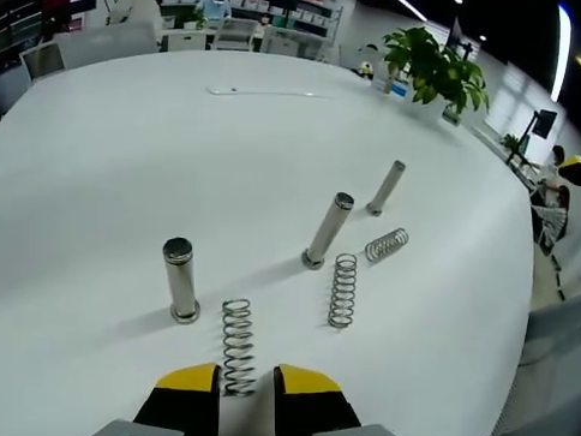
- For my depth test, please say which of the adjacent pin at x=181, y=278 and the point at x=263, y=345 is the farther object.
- The point at x=263, y=345
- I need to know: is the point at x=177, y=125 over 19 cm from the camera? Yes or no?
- Yes
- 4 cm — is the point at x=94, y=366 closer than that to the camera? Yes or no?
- No
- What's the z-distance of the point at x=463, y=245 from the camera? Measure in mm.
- 267 mm
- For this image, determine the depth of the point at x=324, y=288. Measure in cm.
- 16.6 cm
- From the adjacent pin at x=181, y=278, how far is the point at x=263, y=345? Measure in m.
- 0.064 m
